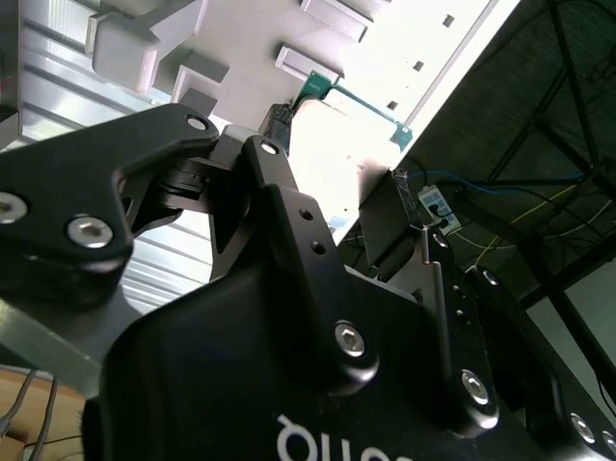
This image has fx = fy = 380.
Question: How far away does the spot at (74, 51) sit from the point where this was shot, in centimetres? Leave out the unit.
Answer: 32.7

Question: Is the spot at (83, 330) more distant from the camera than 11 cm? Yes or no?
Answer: no

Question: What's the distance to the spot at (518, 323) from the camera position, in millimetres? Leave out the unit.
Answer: 111

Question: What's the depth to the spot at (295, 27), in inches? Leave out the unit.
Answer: 12.0

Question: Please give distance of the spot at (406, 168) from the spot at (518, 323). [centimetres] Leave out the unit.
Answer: 127.0

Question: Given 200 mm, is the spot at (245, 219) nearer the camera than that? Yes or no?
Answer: yes

